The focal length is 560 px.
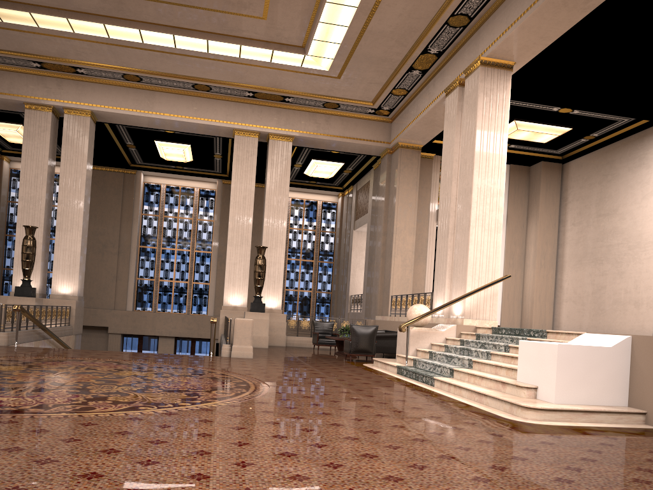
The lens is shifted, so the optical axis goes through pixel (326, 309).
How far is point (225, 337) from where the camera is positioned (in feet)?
43.7

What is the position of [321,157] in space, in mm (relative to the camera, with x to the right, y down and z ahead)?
(-167, -5306, 19671)

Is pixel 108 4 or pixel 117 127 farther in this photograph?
pixel 117 127

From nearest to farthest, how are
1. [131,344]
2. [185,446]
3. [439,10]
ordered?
1. [185,446]
2. [439,10]
3. [131,344]

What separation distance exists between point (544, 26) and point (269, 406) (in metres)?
8.63

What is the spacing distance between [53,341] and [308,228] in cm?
1310

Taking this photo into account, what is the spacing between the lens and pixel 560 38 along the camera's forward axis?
10.4 m

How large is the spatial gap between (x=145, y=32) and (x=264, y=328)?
774 cm

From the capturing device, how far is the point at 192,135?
18093 millimetres

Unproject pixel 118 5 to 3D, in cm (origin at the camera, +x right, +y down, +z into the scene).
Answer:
(-453, -663, 1226)

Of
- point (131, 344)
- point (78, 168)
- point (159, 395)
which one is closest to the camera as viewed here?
point (159, 395)

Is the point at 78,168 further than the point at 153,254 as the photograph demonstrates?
No

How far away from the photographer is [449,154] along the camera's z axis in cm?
1256

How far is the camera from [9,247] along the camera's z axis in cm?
2232

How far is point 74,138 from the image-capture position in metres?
15.9

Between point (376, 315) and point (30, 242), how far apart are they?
989cm

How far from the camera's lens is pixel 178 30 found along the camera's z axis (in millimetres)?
13116

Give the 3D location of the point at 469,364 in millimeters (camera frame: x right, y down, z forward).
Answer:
(2209, 853, 8707)

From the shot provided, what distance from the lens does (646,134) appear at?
14.6m

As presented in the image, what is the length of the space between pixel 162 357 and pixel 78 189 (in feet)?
26.3

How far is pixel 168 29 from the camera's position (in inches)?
515

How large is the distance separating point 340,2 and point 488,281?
6377mm

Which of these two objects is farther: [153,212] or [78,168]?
[153,212]
